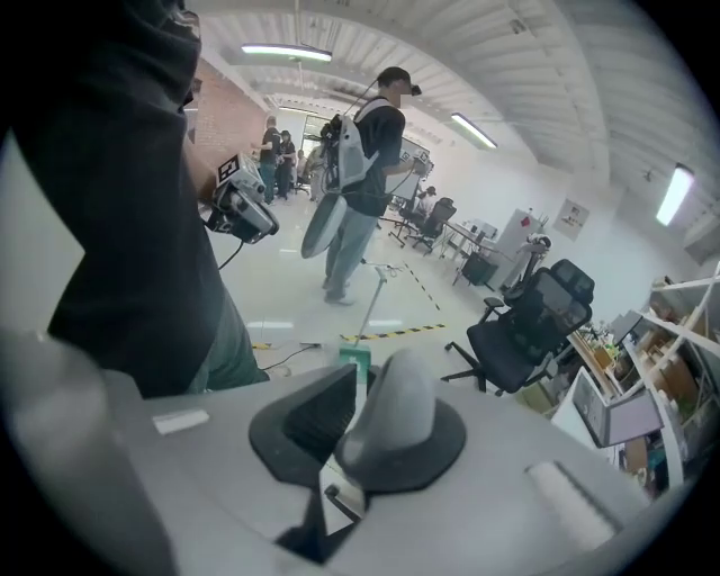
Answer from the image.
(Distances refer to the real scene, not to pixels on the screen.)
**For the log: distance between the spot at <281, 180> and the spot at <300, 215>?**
about 1.48 m

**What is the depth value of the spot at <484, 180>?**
about 3.10 m

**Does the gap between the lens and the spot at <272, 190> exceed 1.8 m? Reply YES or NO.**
YES

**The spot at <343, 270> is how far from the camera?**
about 1.27 m

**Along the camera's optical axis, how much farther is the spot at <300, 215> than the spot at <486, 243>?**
about 0.44 m

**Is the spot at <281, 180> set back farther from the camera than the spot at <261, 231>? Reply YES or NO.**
YES

